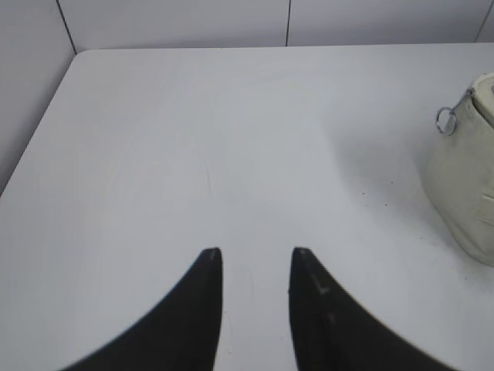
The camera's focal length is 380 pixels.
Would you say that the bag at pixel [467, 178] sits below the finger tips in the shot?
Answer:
No.
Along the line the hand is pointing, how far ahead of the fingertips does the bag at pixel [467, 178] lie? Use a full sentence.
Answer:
Depth-wise, along the approach, the bag at pixel [467, 178] lies in front of the fingers by 9.6 in.
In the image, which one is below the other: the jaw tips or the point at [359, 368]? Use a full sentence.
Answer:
The point at [359, 368] appears below the jaw tips in the image.
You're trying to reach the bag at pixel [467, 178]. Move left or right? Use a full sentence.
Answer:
The side of the gripper that the bag at pixel [467, 178] is on is the right.
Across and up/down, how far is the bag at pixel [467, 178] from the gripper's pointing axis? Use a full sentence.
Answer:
To center the bag at pixel [467, 178] on the tool axis, the gripper moves 8.1 in to the right and 2.4 in down.
